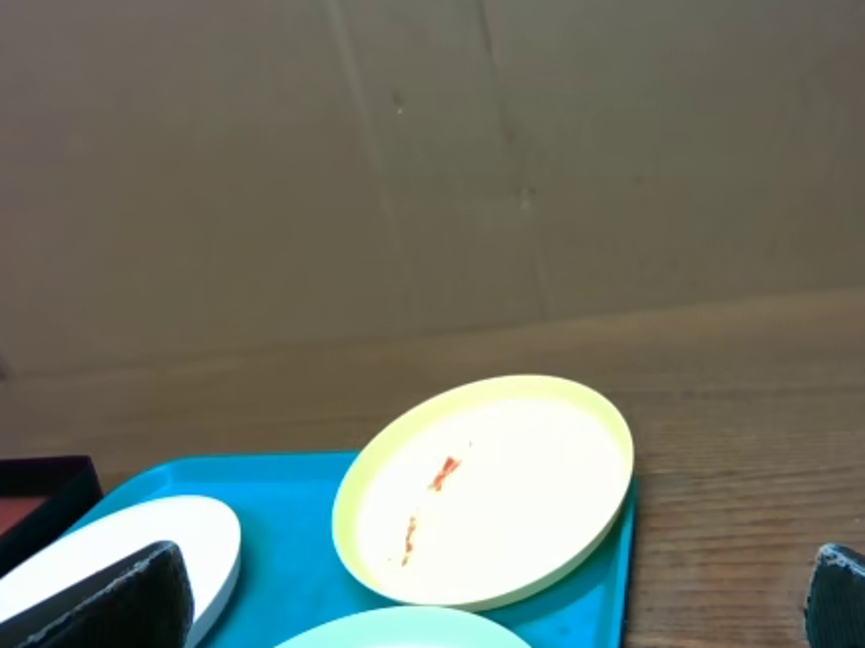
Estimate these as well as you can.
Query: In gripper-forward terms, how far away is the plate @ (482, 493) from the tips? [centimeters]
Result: Looks like 25.1 cm.
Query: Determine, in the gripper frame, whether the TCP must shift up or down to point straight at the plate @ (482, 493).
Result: It's down.
